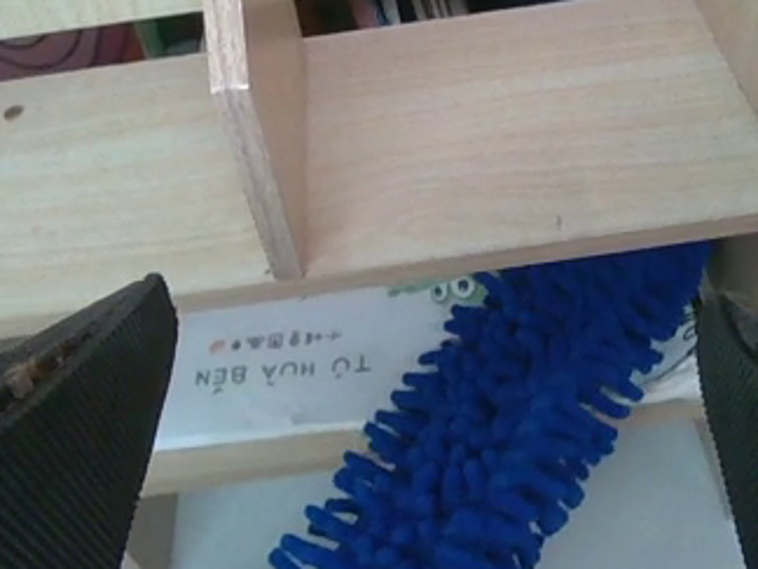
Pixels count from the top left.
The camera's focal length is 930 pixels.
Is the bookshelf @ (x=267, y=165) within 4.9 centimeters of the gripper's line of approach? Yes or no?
no
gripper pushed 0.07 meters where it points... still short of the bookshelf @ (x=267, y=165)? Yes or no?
yes
